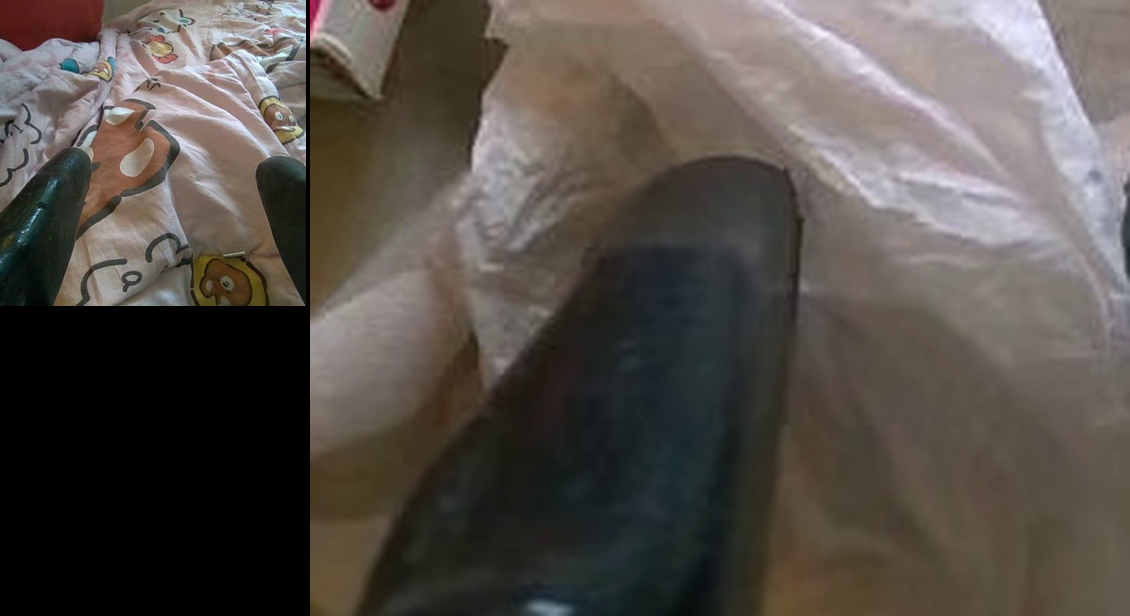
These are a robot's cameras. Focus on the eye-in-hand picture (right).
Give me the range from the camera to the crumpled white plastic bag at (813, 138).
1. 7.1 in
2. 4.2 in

2.

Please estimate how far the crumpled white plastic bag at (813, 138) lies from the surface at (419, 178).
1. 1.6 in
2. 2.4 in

1.

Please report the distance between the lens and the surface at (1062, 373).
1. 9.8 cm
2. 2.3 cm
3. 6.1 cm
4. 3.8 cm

1.

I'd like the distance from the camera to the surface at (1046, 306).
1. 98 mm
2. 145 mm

1.

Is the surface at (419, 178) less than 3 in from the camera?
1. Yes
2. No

2.

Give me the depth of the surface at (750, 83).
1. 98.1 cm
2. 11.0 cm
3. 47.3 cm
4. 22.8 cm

2.

